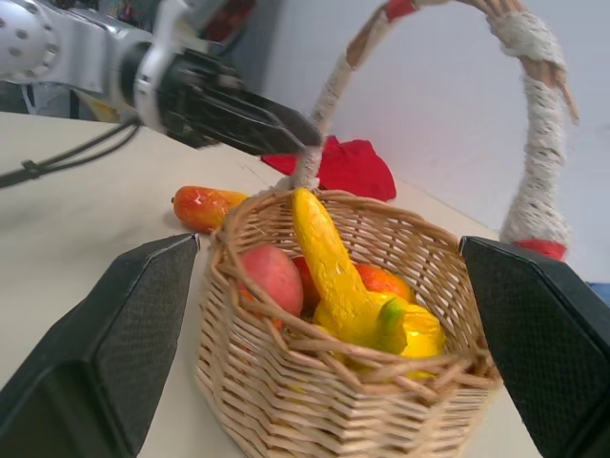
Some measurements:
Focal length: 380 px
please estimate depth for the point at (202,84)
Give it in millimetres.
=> 225mm
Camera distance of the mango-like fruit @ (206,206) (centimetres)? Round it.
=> 40cm
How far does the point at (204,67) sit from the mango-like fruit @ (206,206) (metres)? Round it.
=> 0.19m
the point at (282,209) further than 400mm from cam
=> no
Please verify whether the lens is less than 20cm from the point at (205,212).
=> no
